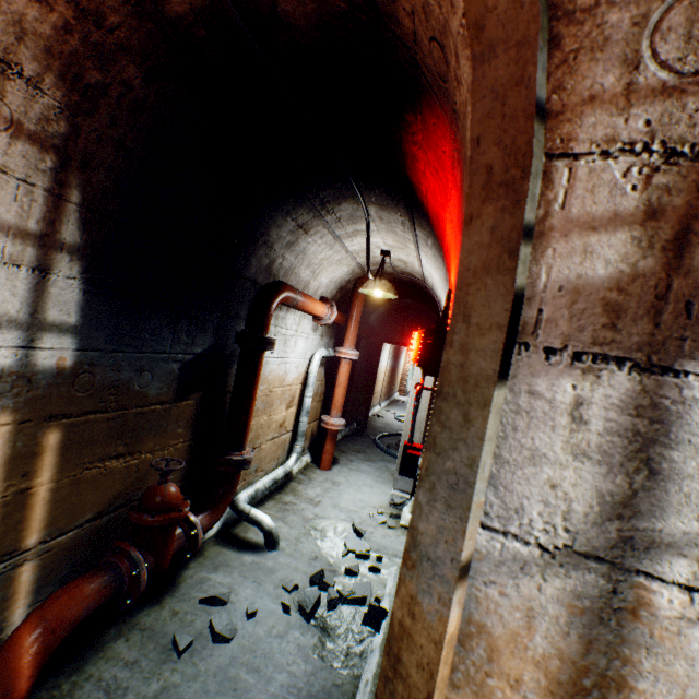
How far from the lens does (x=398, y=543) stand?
3.56 m

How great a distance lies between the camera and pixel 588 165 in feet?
1.93

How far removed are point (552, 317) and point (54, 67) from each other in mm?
1877

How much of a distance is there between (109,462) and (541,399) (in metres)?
2.29

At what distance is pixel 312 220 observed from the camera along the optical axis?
3.14 metres

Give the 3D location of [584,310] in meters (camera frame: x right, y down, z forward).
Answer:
(0.40, -0.07, 0.59)

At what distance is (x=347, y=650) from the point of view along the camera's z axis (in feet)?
7.04

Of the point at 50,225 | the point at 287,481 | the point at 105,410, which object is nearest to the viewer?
the point at 50,225

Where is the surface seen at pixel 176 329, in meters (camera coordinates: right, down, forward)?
(-1.15, -0.13, 2.31)

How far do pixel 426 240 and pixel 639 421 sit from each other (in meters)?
2.59

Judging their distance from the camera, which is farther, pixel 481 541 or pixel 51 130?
pixel 51 130

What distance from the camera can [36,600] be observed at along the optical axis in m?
1.75

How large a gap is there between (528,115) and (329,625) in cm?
285

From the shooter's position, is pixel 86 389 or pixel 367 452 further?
pixel 367 452

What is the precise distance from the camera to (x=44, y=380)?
1.59 m

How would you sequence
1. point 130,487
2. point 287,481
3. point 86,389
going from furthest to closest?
point 287,481, point 130,487, point 86,389

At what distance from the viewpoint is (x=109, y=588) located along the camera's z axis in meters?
1.93

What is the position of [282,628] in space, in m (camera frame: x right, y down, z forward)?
(-0.43, 1.80, 2.26)

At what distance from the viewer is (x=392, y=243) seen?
12.5ft

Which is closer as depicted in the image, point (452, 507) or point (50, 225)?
point (452, 507)

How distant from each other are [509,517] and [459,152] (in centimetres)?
97

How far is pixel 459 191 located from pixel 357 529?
10.7 ft

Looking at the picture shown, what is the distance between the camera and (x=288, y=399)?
435 cm
